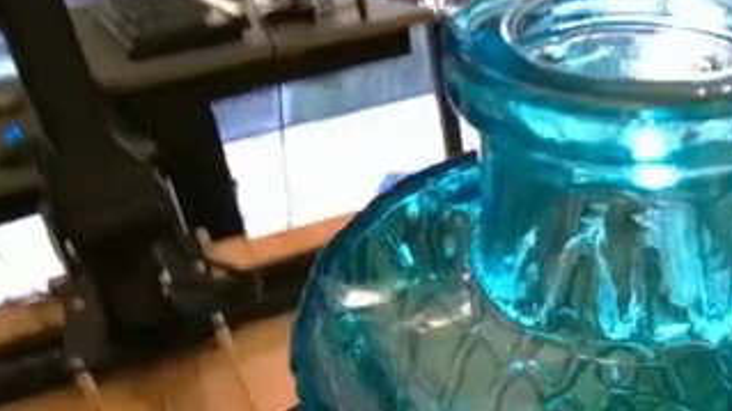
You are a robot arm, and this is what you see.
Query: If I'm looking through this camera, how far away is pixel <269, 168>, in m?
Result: 3.498
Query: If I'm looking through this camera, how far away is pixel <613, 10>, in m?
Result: 0.069
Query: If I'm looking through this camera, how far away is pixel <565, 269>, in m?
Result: 0.064
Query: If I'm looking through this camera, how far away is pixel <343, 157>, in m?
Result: 3.440
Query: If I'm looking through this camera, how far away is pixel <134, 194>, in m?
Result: 0.606
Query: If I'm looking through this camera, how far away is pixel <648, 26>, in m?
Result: 0.066
